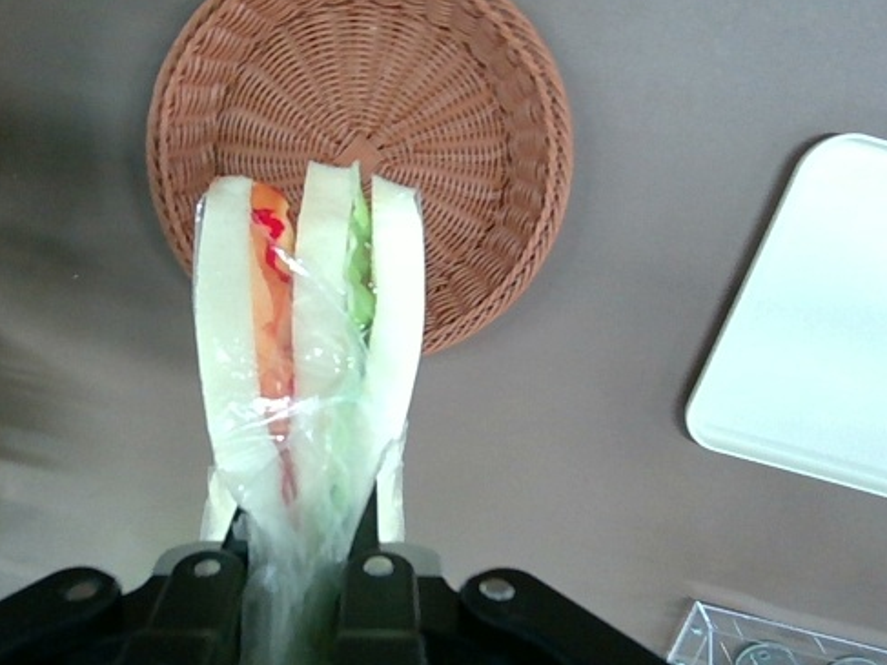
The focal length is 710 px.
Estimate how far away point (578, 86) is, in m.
0.504
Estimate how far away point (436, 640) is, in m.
0.105
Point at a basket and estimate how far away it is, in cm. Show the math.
Position in the image: (359, 126)
Opposite edges: (164, 61), (567, 198)
Size in pixels = √((567 − 164)² + (198 − 61)²) = 426 px
Physical size ≈ 28.7 cm
Depth = focal length × physical size / size in pixels = 710 × 28.7 / 426 = 47.8 cm
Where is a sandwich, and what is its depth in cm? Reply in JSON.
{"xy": [306, 327], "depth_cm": 15.1}
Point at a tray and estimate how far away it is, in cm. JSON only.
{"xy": [846, 334], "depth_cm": 54.4}
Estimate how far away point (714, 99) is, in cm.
49.9
